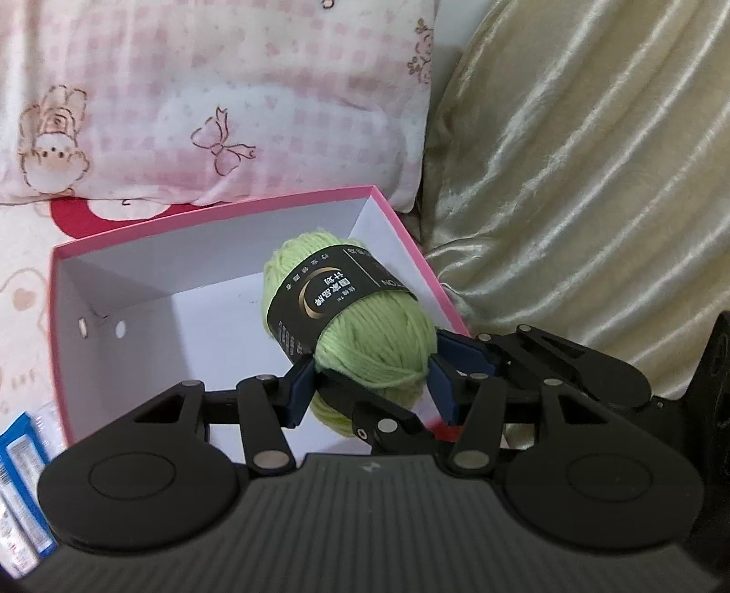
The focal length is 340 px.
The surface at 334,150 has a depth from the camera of 34.5 centimetres.
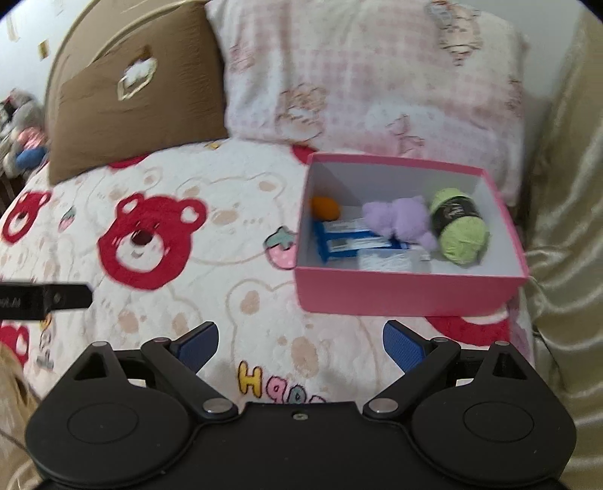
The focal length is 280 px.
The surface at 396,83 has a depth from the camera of 41.4 centimetres.
